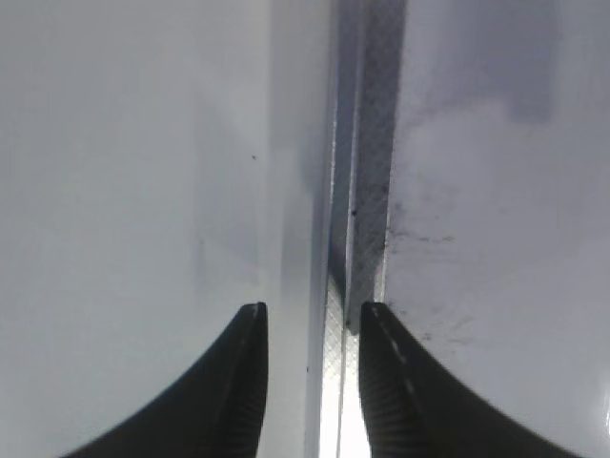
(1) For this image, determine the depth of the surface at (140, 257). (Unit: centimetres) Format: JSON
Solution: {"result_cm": 13.3}
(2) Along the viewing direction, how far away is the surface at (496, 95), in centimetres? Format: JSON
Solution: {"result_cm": 12.0}
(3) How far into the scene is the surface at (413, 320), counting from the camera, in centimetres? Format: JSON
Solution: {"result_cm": 13.6}
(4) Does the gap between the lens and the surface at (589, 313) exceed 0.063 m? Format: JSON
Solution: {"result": true}
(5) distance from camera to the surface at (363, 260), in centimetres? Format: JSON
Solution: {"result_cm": 13.2}
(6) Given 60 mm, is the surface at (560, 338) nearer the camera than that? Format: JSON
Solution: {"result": false}
